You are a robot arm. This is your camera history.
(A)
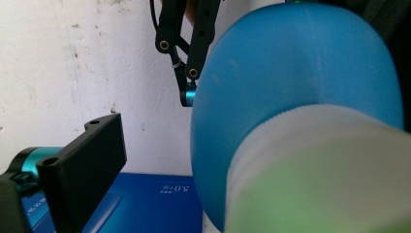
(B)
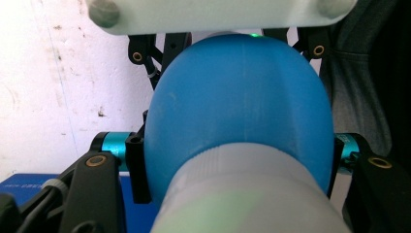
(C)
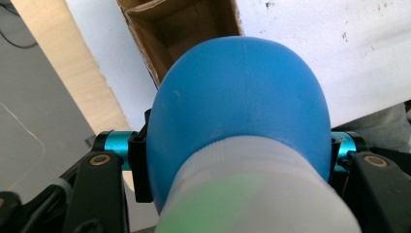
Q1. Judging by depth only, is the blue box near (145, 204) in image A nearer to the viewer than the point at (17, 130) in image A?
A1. yes

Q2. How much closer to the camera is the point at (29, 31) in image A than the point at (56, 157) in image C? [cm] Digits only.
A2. 106.1

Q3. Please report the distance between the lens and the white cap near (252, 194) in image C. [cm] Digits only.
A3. 5.4

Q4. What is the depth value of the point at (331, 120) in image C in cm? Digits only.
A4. 40.9

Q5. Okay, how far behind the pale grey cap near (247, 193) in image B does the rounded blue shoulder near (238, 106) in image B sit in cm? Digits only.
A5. 2.4

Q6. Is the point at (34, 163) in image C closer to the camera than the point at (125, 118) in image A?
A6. no

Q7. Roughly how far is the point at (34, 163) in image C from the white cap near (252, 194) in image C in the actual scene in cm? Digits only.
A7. 167.9

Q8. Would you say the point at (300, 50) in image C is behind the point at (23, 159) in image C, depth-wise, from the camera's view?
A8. no

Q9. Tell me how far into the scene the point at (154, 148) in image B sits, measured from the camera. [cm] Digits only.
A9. 8.6

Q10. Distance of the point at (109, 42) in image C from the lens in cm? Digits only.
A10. 36.7

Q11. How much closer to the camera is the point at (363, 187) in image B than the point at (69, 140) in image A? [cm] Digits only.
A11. 19.8

